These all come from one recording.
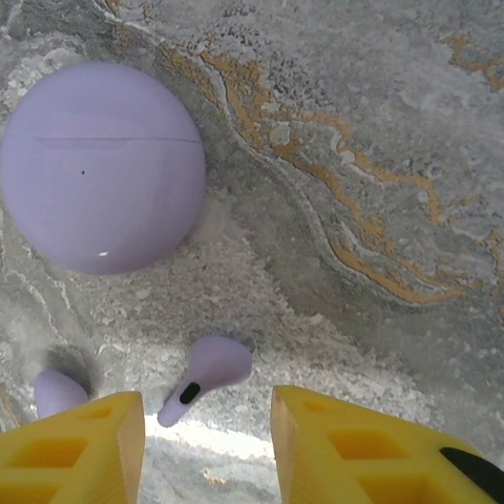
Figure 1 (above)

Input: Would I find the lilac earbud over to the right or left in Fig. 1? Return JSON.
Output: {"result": "left"}
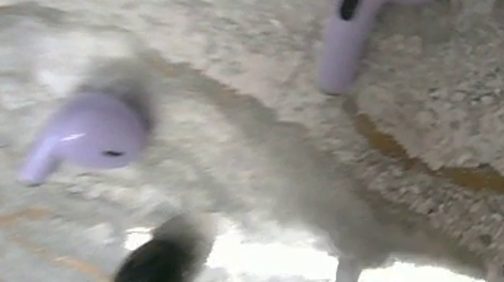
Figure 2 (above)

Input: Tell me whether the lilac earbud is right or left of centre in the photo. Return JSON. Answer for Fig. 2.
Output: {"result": "left"}
